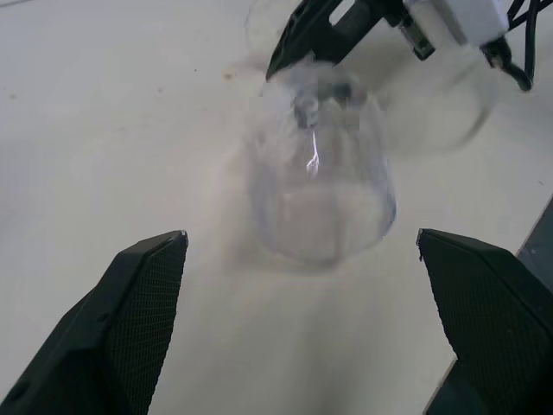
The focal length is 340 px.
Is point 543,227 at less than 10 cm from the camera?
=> No
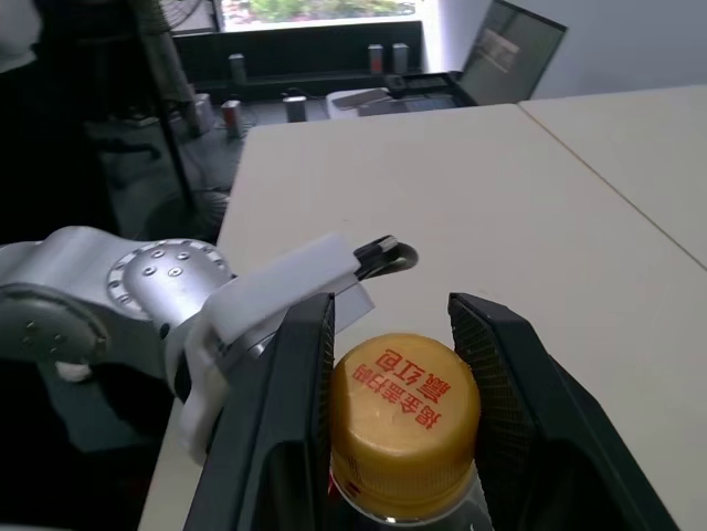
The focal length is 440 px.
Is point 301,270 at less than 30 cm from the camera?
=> Yes
